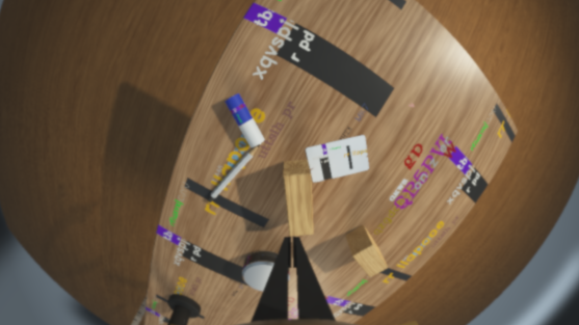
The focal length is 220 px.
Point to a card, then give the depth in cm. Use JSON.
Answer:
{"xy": [338, 158], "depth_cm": 30.4}

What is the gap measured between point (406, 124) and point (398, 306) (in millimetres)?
2259

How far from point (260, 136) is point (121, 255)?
6.837ft

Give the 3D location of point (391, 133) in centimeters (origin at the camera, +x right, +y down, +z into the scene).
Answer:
(14.7, -4.3, 29.2)

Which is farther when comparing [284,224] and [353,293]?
[353,293]

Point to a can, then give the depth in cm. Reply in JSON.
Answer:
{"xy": [259, 268], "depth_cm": 33.4}

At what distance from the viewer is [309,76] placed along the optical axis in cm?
26.7

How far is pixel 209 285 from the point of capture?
15.89 inches

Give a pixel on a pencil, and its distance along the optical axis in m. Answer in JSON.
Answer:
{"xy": [232, 173], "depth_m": 0.303}

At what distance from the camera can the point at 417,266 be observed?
393mm

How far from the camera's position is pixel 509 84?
93.6 cm

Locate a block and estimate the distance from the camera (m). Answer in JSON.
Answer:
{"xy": [298, 197], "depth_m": 0.268}

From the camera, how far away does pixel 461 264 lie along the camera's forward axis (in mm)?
1511

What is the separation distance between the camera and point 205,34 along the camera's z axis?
0.91 metres

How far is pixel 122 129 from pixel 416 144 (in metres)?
1.46

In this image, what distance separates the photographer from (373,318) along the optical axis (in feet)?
5.68

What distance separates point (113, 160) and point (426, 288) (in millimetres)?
2847

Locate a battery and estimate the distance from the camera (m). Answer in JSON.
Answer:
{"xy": [244, 120], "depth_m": 0.266}

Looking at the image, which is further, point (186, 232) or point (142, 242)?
point (142, 242)

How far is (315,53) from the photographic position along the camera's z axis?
0.26 metres

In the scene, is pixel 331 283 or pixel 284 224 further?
pixel 331 283

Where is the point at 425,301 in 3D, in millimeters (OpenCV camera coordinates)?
(1466, 1494, 1694)
